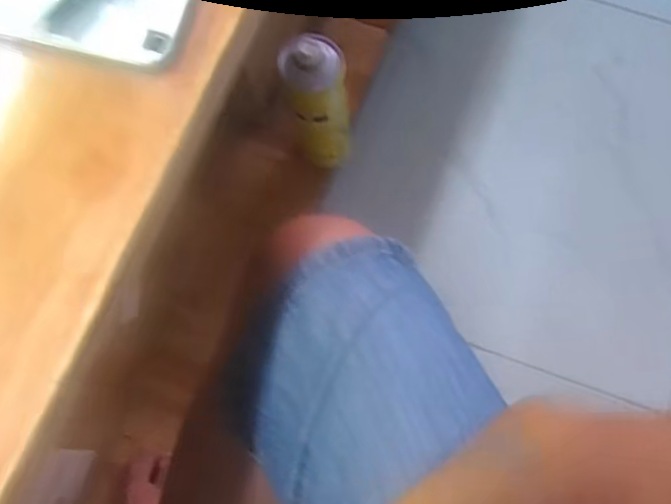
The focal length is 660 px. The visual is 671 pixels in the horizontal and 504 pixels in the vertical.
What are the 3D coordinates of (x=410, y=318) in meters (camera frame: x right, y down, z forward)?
(0.047, 0.042, 0.411)

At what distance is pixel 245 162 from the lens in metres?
0.806

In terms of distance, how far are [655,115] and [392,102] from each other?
1.291 ft

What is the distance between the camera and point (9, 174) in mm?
232

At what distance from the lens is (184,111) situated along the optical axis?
0.769 ft

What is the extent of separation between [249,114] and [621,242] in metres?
0.542

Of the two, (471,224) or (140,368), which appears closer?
(140,368)

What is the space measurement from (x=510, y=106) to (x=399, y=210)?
221mm

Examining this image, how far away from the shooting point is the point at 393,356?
395 mm

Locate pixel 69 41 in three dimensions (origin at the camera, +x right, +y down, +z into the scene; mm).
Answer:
(-94, -75, 239)

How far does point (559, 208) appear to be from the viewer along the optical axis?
926 mm

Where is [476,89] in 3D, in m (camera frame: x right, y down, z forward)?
(0.202, -0.231, 0.926)

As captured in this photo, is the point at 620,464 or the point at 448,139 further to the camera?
the point at 448,139

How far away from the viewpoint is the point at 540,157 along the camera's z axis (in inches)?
36.64

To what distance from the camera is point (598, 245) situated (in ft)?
2.994

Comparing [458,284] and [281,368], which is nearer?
[281,368]

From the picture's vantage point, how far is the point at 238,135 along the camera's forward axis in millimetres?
788

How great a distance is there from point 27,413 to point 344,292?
0.742ft

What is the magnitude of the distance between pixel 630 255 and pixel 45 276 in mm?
851

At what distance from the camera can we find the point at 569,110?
0.930 metres

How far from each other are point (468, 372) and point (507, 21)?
0.670 metres

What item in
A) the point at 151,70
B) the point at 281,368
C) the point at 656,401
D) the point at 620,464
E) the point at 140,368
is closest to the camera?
the point at 620,464

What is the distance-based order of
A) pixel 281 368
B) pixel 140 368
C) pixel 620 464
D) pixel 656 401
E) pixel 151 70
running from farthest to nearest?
1. pixel 656 401
2. pixel 140 368
3. pixel 281 368
4. pixel 151 70
5. pixel 620 464
